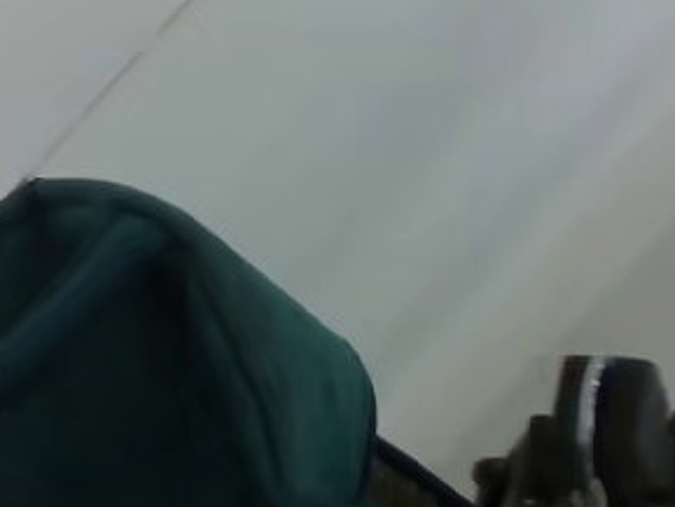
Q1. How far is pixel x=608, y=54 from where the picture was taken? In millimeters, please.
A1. 1141

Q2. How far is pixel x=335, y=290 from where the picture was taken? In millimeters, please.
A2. 1051

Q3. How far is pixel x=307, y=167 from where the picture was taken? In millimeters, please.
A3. 879

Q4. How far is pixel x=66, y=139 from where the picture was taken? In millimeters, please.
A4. 672

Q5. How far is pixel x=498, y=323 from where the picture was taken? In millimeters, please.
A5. 1441

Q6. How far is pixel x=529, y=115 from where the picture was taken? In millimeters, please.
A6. 1105

